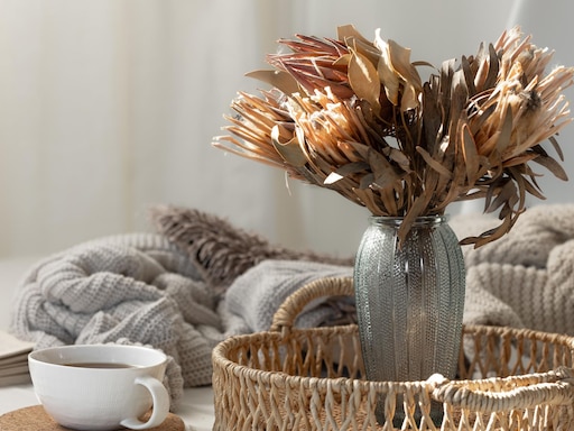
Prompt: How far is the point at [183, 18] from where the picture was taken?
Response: 2.11 m.

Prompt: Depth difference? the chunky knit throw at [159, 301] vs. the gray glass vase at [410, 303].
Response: 0.22 m.

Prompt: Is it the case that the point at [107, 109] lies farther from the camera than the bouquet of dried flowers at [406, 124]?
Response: Yep.

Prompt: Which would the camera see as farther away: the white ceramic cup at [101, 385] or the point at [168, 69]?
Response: The point at [168, 69].

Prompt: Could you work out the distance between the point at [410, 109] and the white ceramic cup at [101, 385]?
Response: 0.37 m.

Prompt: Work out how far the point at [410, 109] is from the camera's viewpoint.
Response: 1.29 m.

